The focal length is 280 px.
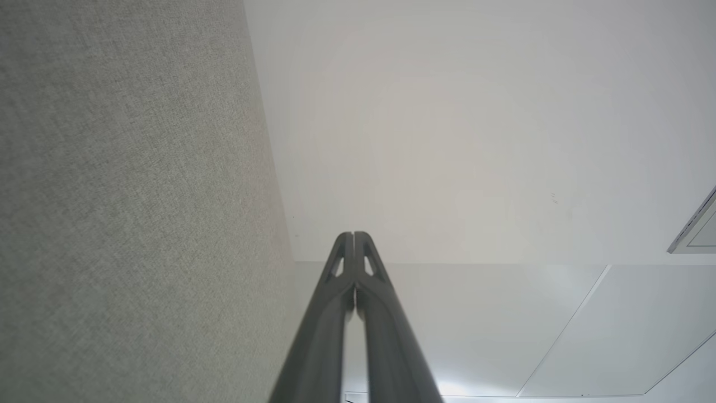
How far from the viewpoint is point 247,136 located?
0.998 feet

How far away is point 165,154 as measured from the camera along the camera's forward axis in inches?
7.06

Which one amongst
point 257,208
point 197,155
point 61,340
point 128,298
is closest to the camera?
point 61,340

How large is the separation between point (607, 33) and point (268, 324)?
25.75 inches

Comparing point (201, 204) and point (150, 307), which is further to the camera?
point (201, 204)

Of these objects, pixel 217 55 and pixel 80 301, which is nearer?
pixel 80 301

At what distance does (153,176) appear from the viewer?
168 millimetres

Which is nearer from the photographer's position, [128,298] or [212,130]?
[128,298]

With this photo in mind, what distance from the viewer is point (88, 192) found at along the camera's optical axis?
129 mm

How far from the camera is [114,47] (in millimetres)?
141

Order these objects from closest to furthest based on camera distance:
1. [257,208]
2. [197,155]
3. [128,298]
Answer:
[128,298]
[197,155]
[257,208]

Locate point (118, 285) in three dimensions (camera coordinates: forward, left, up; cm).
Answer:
(14.5, 13.0, -5.0)

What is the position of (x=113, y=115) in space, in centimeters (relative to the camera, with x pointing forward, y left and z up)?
(14.1, 13.0, 4.2)

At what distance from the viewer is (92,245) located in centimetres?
13.0

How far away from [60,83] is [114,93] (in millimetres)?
27

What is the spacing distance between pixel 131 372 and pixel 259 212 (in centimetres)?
20.0

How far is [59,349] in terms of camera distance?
0.378 feet

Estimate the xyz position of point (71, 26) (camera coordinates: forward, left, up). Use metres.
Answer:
(0.117, 0.132, 0.078)

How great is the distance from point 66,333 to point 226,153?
6.68 inches

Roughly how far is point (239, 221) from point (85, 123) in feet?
0.54

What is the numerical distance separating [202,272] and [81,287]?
0.09 meters

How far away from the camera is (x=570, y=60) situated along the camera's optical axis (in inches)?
16.41

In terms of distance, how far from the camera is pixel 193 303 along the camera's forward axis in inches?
8.15
